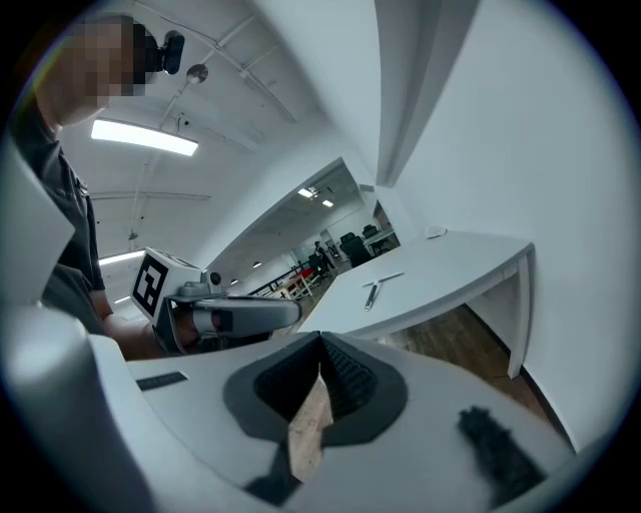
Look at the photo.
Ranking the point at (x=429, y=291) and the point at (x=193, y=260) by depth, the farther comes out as the point at (x=193, y=260).
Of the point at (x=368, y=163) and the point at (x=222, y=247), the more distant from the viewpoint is the point at (x=222, y=247).
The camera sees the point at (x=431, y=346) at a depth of 3.3 feet.
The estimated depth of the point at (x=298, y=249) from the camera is 18.3 feet.
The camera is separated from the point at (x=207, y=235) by 10.4 feet.
